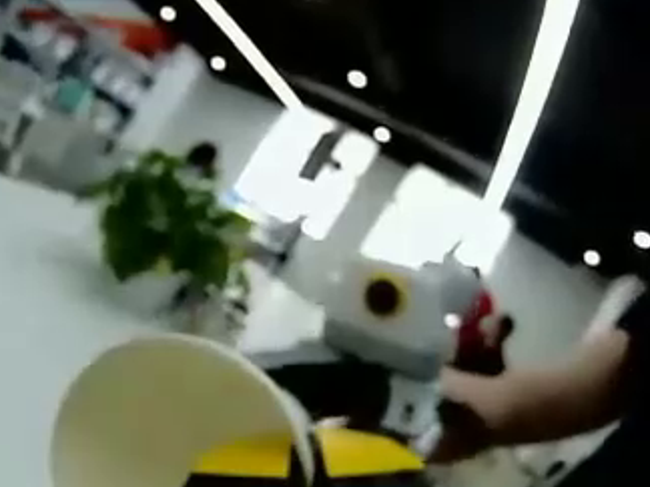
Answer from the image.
For this image, determine the depth of the surface at [576, 301]. Report lengths in feet. Just the number. 16.2
Compared with the surface at [552, 9], is the surface at [508, 73] farther from the camera? Reply YES or NO. YES
In this picture, how far from the camera is the surface at [530, 213]? Report lengths in feet. Just the number. 17.4
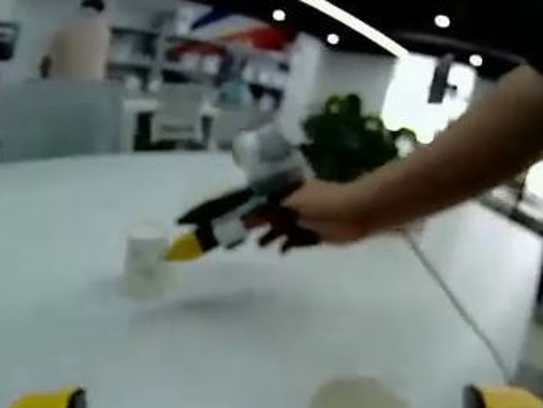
For this image, determine the depth of the surface at [52, 205]. Report lengths in feet. Just the number. 1.9
Compared with the surface at [344, 35], is the surface at [376, 341] farther from the camera? Reply YES or NO. NO
In this picture, how far from the camera is the surface at [200, 361]? Report lengths in feet. Just the number. 1.0
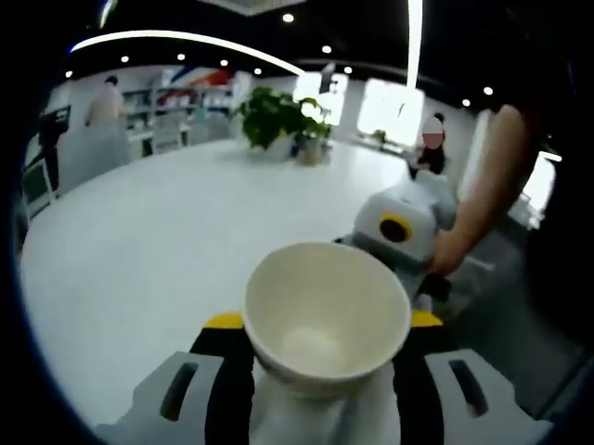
For this image, determine the depth of the surface at [262, 287]. Report lengths in feet. Just the number. 0.3
Compared with the surface at [230, 70], is the surface at [397, 338] farther from the camera? Reply YES or NO. NO
In this picture, how far from the camera is the surface at [441, 108]? Report lengths in feet. Just the number. 12.4
